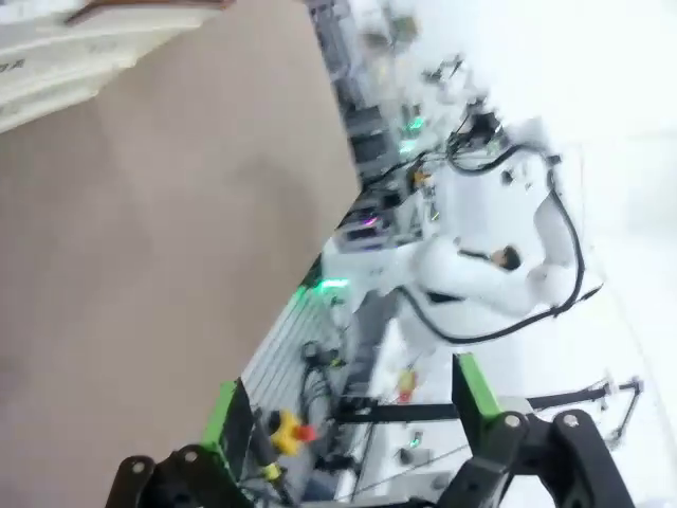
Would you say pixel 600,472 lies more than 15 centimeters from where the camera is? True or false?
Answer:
false
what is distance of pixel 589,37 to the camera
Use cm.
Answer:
~274.1 centimeters
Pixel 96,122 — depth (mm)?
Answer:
~334 millimeters
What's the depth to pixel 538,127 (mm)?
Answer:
~762 millimeters
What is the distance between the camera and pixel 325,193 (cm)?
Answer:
~86.9 centimeters
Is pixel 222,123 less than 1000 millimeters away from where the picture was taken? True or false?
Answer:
true
